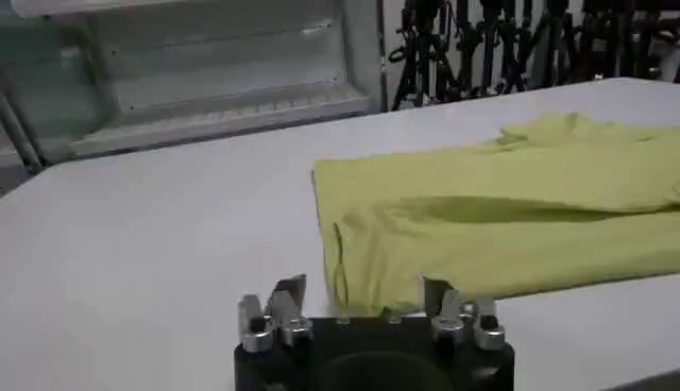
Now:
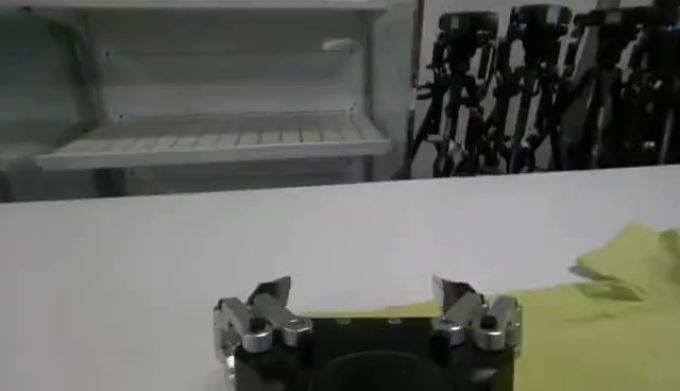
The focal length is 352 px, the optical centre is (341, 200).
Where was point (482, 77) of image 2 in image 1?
[443, 33]
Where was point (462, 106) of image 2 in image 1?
[430, 62]
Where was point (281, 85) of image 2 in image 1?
[269, 64]
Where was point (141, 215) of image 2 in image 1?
[180, 155]
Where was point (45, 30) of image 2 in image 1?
[60, 36]
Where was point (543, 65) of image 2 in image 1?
[501, 17]
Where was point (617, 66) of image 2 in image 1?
[567, 11]
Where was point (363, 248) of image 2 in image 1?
[344, 151]
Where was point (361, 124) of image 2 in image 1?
[344, 89]
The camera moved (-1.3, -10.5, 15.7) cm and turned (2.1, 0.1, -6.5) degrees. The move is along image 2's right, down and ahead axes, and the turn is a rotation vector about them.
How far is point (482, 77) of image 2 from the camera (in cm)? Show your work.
Match in image 1: (443, 33)
Lens distortion: small
Without the rotation = (443, 33) rotated by (-2.1, -0.1, 6.5) degrees = (458, 61)
Disparity in x = 458 - 482 = -24 px
Pixels from centre = 458 - 341 = 117 px
Depth = (focal length * move right - pixels from centre * move ahead) / disparity = (352 * (-1.3) - 117 * 15.7) / (-24) = (-457.6 - 1836.9) / (-24) = -2294.5 / (-24) = 95.6 cm
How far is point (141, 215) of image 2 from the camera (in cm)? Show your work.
Match in image 1: (180, 155)
Lens distortion: small
Without the rotation = (180, 155) rotated by (-2.1, -0.1, 6.5) degrees = (185, 150)
Disparity in y = 150 - 215 = -65 px
Pixels from centre = 150 - 200 = -50 px
Depth = (focal length * move down - pixels from centre * move ahead) / disparity = (352 * (-10.5) - (-50) * 15.7) / (-65) = (-3696 - (-785)) / (-65) = -2911 / (-65) = 44.8 cm
